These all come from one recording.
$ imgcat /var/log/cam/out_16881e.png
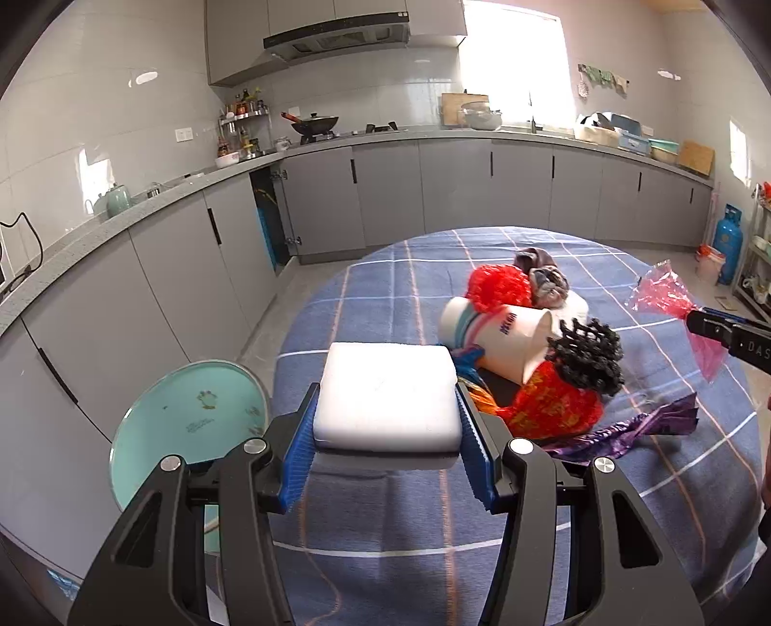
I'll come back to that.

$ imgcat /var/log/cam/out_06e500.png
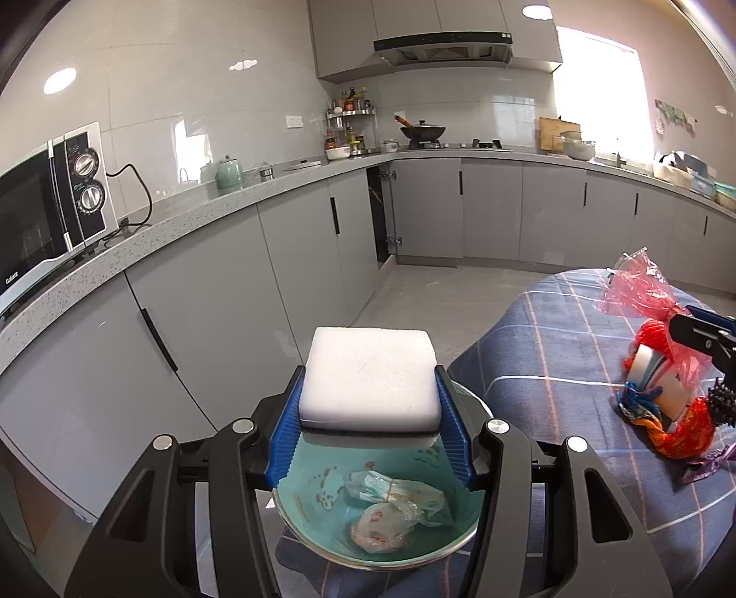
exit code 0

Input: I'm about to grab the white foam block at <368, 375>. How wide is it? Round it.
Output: 5 centimeters
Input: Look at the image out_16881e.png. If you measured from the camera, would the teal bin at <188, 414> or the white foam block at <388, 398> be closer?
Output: the white foam block
